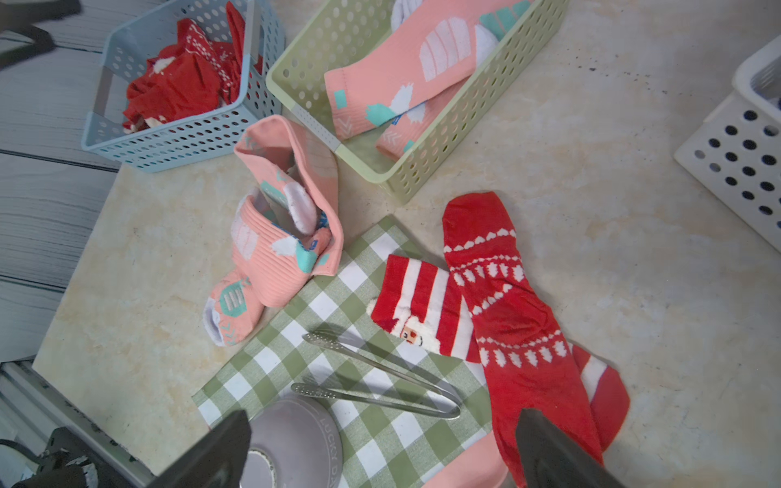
gripper lateral delta to the woven checked cloth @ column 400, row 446 (mm) = 13 to the right
delta to the salmon-pink sock @ column 429, row 55 (gripper frame) (mm) = 45 to the right, 141 up, 298 forward
lateral move to align with the fuzzy red sock @ column 533, row 375 (mm) = 123 to the right
planar end effector move to the green basket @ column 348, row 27 (mm) = 49 to the left, 176 up
